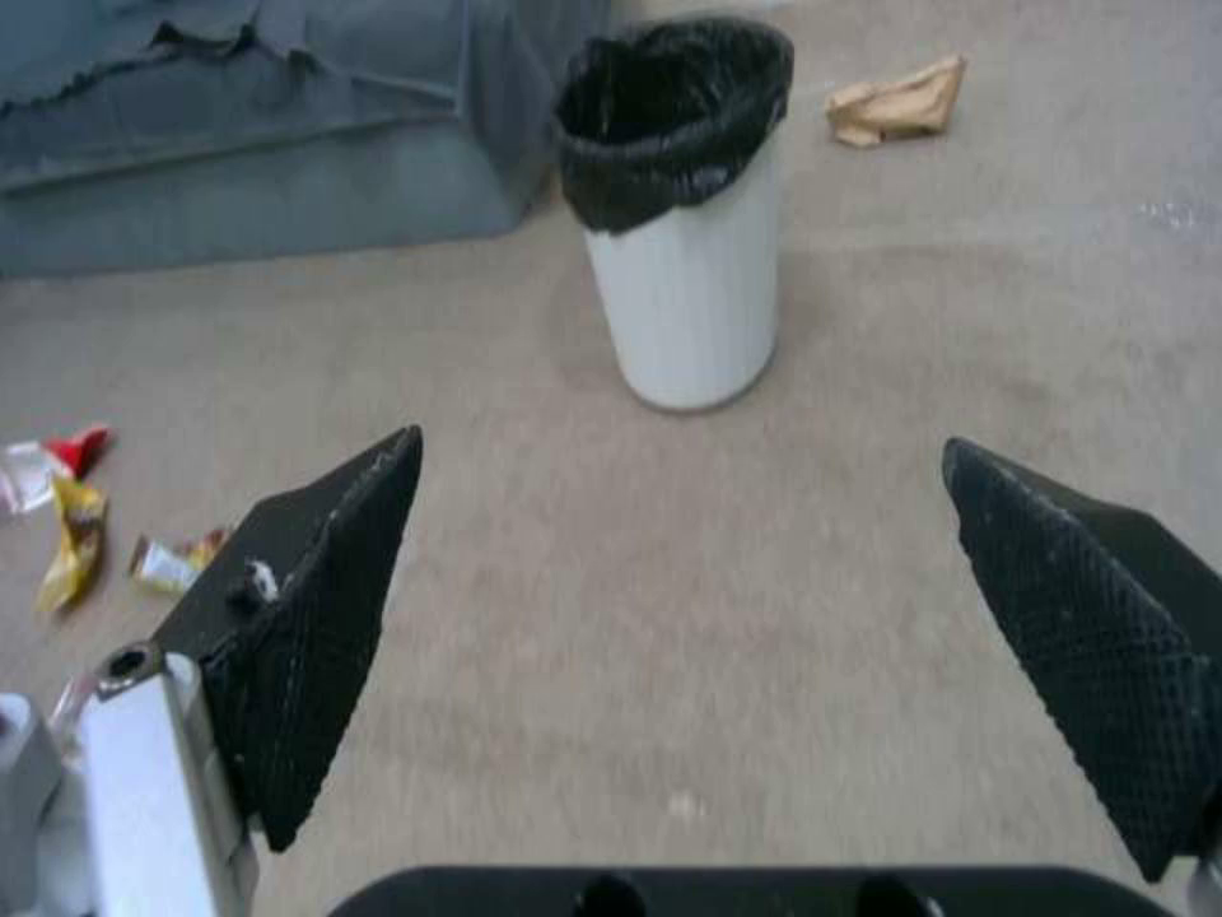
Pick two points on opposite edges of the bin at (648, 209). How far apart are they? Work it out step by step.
Physical size: about 22.0 cm
Endpoints: (567, 204), (779, 218)
Apparent size = sqrt((779 - 567)^2 + (218 - 204)^2) = 212 px
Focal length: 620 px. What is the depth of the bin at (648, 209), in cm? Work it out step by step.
Distance from the camera = focal length * physical size / apparent size = 620 * 22.0 / 212 = 64.3 cm
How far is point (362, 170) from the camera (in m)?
1.094
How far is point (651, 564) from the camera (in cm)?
62.2
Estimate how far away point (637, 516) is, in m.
0.661
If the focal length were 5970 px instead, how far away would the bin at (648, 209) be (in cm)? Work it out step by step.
Distance from the camera = focal length * physical size / apparent size = 5970 * 22.0 / 212 = 619.5 cm
